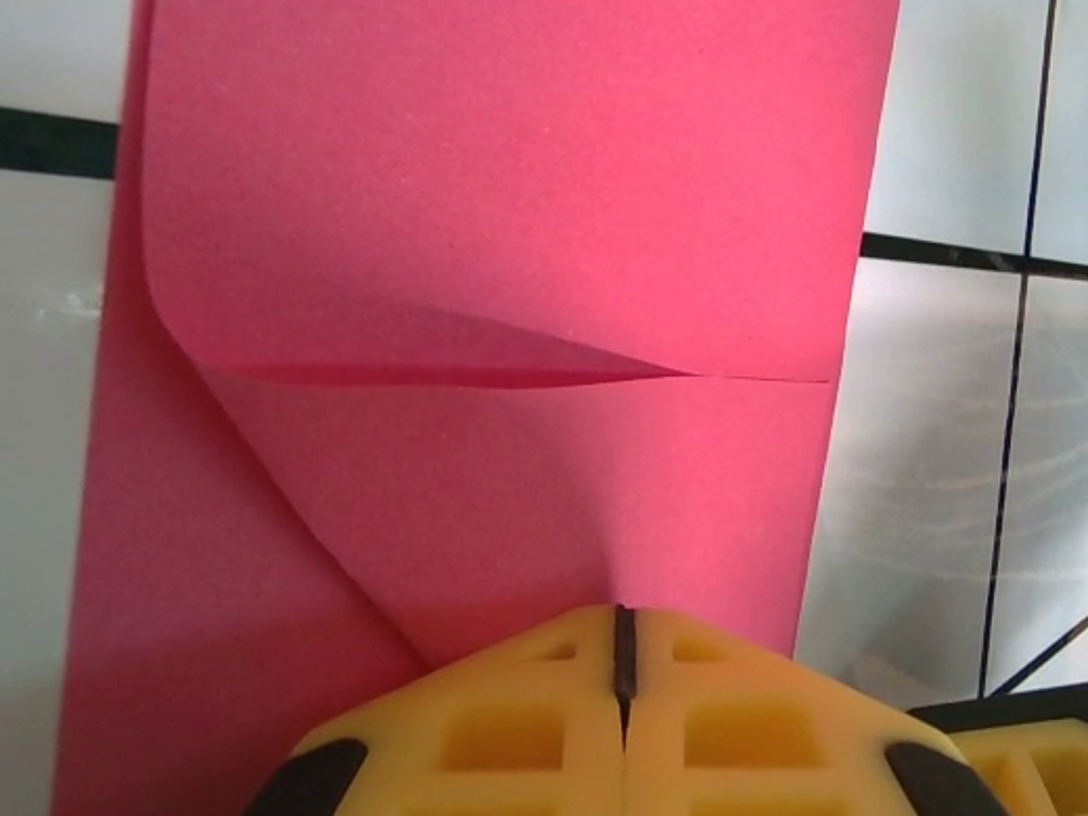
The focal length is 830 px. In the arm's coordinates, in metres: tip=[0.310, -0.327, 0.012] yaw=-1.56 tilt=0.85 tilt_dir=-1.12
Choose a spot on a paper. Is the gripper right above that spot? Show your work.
Paper: at (515, 155)
Spot straight below the gripper: (599, 636)
Offset right in the image ≈ -0.011 m
Offset up in the image ≈ 0.054 m
Image right, in the arm's axes = (cos(yaw), sin(yaw)) = (cos(-1.56), sin(-1.56)) = (0.011, -1.000)
Image up, in the arm's axes = (-sin(yaw), cos(yaw)) = (1.000, 0.011)
Move = offset right * image right + offset up * image up = -0.011 * (0.011, -1.000) + 0.054 * (1.000, 0.011) = (0.054, 0.012) m
New position = tip + move = (0.310, -0.327) + (0.054, 0.012) = (0.364, -0.315) m
Distance to move = sqrt(0.054^2 + 0.012^2) = 0.055 m
Lined up (within 0.02 m)? 0.055 >= 0.02, so no
